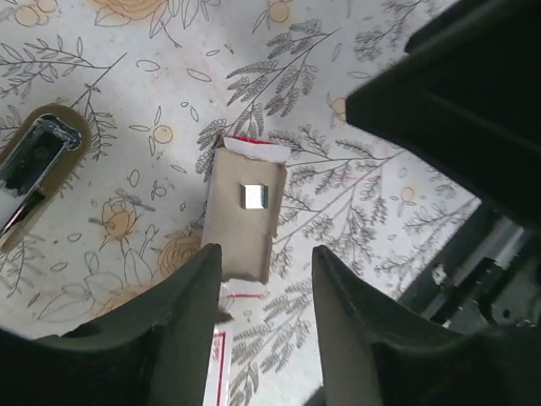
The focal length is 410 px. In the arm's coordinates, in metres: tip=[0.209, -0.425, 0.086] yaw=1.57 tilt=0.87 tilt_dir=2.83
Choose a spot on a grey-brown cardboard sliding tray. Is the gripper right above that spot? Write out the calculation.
Grey-brown cardboard sliding tray: at (244, 227)
Where the gripper would land: (221, 229)
Offset right in the image ~ 0.013 m
Offset up in the image ~ 0.000 m
Image right, in the arm's axes = (cos(yaw), sin(yaw)) = (cos(1.57), sin(1.57)) = (0.001, 1.000)
Image up, in the arm's axes = (-sin(yaw), cos(yaw)) = (-1.000, 0.001)
Move = offset right * image right + offset up * image up = 0.013 * (0.001, 1.000) + 0.000 * (-1.000, 0.001) = (0.000, 0.013) m
Target = tip + move = (0.209, -0.425) + (0.000, 0.013) = (0.209, -0.412) m
Distance to move = sqrt(0.000**2 + 0.013**2) = 0.013 m
Lined up (within 0.02 m)? 0.013 < 0.02, so yes
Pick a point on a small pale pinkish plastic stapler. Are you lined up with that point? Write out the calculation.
Small pale pinkish plastic stapler: at (28, 159)
Where the gripper would land: (221, 229)
Offset right in the image ~ -0.085 m
Offset up in the image ~ 0.035 m
Image right, in the arm's axes = (cos(yaw), sin(yaw)) = (cos(1.57), sin(1.57)) = (0.001, 1.000)
Image up, in the arm's axes = (-sin(yaw), cos(yaw)) = (-1.000, 0.001)
Move = offset right * image right + offset up * image up = -0.085 * (0.001, 1.000) + 0.035 * (-1.000, 0.001) = (-0.035, -0.085) m
Target = tip + move = (0.209, -0.425) + (-0.035, -0.085) = (0.174, -0.510) m
Distance to move = sqrt((-0.035)**2 + (-0.085)**2) = 0.092 m
Lined up (within 0.02 m)? 0.092 >= 0.02, so no
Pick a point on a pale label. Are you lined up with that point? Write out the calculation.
Pale label: at (212, 399)
Where the gripper would land: (221, 229)
Offset right in the image ~ -0.008 m
Offset up in the image ~ -0.085 m
Image right, in the arm's axes = (cos(yaw), sin(yaw)) = (cos(1.57), sin(1.57)) = (0.001, 1.000)
Image up, in the arm's axes = (-sin(yaw), cos(yaw)) = (-1.000, 0.001)
Move = offset right * image right + offset up * image up = -0.008 * (0.001, 1.000) + (-0.085) * (-1.000, 0.001) = (0.085, -0.008) m
Target = tip + move = (0.209, -0.425) + (0.085, -0.008) = (0.294, -0.433) m
Distance to move = sqrt(0.085**2 + (-0.008)**2) = 0.085 m
Lined up (within 0.02 m)? 0.085 >= 0.02, so no
